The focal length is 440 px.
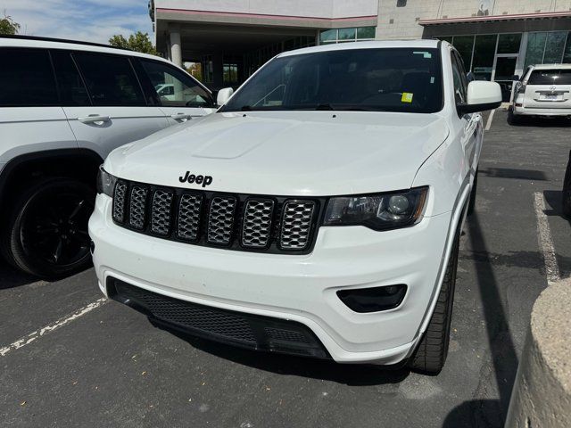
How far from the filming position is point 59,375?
2.59 metres

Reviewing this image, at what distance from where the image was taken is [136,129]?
168 inches

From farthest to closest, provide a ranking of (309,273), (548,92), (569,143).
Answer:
(548,92) → (569,143) → (309,273)

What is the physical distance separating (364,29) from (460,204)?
2327 cm

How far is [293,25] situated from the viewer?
23.1m

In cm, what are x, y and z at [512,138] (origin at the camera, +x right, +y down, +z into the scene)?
(613, -204, 1197)

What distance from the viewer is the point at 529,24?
20.2 meters

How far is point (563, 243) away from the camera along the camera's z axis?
14.6ft

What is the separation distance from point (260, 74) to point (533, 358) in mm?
3470

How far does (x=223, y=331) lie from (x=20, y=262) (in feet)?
7.72

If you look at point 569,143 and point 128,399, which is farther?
point 569,143

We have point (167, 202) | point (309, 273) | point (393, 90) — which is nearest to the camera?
point (309, 273)

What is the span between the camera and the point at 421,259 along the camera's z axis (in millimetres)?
1896

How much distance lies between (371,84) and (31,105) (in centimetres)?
266

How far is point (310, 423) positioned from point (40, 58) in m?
3.51

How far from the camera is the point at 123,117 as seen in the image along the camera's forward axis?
13.7 ft

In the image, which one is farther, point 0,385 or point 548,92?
point 548,92

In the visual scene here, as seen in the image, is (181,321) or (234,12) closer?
(181,321)

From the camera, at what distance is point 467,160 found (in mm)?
3014

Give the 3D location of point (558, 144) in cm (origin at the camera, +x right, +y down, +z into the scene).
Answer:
(672, -173, 1094)

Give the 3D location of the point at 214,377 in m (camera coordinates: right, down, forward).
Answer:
(-0.40, 0.93, 2.52)

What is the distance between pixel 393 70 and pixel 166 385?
2667 mm

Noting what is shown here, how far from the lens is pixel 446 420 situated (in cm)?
215
